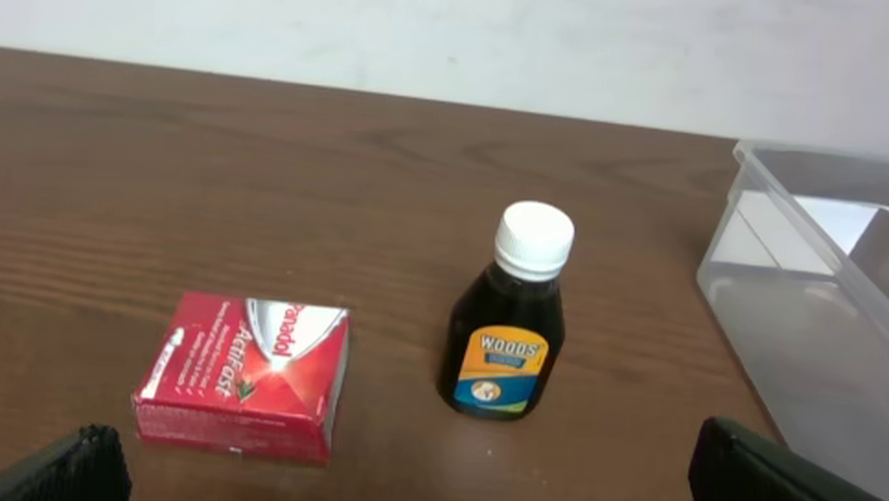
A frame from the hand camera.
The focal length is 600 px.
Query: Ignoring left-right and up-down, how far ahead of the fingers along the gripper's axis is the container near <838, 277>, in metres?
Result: 0.170 m
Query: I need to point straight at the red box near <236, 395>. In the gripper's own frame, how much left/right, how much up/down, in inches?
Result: 2.7 in to the left; 4.0 in down
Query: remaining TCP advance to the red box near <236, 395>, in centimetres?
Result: 13.1 cm
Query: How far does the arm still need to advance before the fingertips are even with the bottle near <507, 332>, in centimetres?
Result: 14.8 cm
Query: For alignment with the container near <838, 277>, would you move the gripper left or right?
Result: right
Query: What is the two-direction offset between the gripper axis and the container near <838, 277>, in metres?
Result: 0.207 m to the right; 0.064 m down
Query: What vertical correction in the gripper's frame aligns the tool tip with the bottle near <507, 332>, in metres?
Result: 0.079 m down
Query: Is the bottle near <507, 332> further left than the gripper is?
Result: no
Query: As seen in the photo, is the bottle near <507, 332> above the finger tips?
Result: yes
